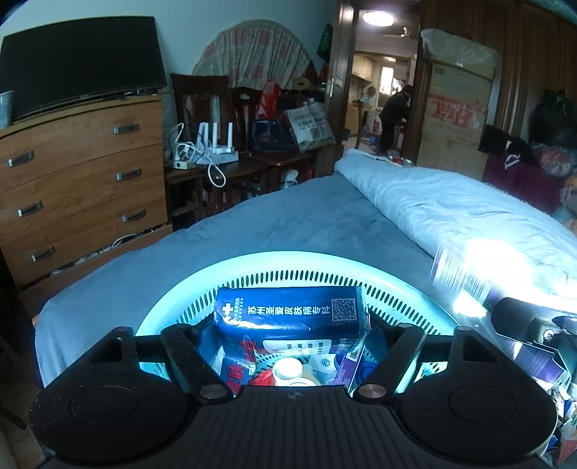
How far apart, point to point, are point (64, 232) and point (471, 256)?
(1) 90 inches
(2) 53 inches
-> (2)
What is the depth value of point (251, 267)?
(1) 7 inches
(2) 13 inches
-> (2)
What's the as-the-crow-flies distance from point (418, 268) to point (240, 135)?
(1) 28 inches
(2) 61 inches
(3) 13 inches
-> (2)
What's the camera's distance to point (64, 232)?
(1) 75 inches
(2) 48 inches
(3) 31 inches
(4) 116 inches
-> (3)
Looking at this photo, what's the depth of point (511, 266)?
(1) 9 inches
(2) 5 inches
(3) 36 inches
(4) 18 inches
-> (4)
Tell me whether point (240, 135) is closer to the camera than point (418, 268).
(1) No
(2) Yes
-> (1)
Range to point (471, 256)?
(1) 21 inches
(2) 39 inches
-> (1)
